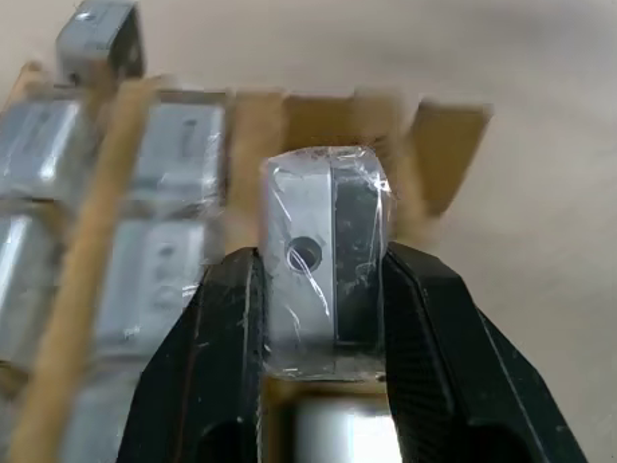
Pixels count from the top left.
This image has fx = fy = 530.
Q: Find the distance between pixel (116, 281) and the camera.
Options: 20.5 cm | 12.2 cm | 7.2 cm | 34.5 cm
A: 12.2 cm
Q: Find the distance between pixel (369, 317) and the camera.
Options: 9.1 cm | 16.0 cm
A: 9.1 cm
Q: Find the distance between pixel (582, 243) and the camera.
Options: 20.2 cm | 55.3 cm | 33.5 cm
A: 20.2 cm
